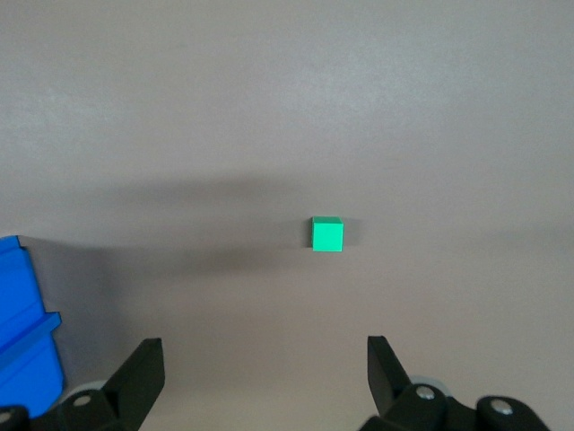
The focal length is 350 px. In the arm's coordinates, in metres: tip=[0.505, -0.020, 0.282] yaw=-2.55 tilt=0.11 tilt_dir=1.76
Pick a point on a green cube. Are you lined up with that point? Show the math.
Green cube: at (327, 228)
Where the gripper would land: (288, 215)
Gap right in the image ≈ 0.049 m
Gap up in the image ≈ -0.010 m
Image right, in the arm's axes = (cos(yaw), sin(yaw)) = (cos(-2.55), sin(-2.55)) = (-0.830, -0.558)
Image up, in the arm's axes = (-sin(yaw), cos(yaw)) = (0.558, -0.830)
Move = gap right × image right + gap up × image up = 0.049 × (-0.830, -0.558) + (-0.010) × (0.558, -0.830) = (-0.046, -0.019) m
Goal = tip + move = (0.505, -0.020) + (-0.046, -0.019) = (0.459, -0.039) m
Length of the move = √((-0.046)² + (-0.019)²) = 0.050 m
Lined up (within 0.02 m)? 0.050 ≥ 0.02, so no
